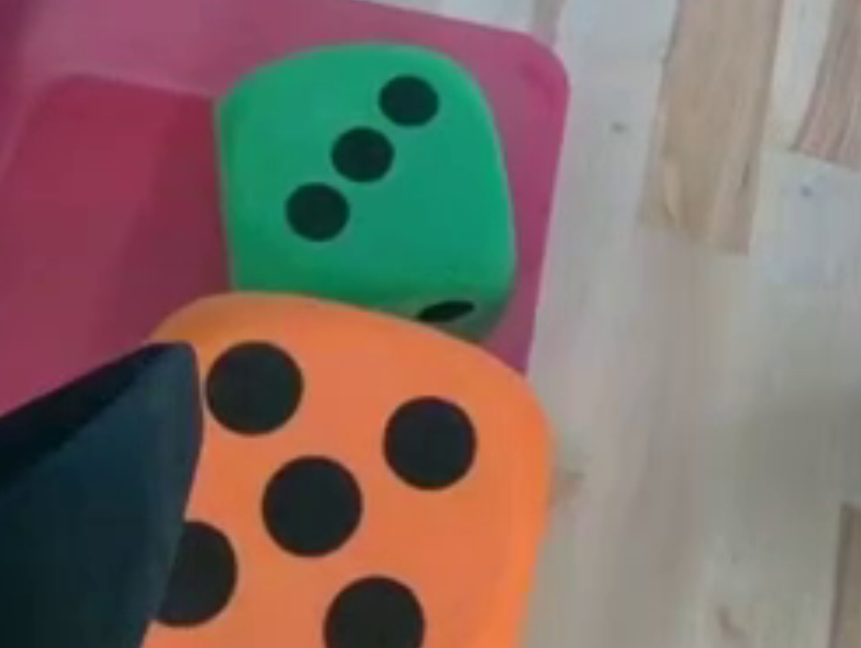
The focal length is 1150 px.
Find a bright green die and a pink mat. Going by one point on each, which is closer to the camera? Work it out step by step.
Bright green die: at (362, 187), depth ~ 31.0 cm
Pink mat: at (15, 183), depth ~ 37.7 cm
Comparison: 31.0 < 37.7
Closer to the camera: bright green die
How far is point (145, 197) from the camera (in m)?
0.383
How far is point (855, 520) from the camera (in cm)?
38.1
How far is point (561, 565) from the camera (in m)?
0.358
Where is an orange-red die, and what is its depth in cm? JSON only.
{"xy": [334, 537], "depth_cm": 19.4}
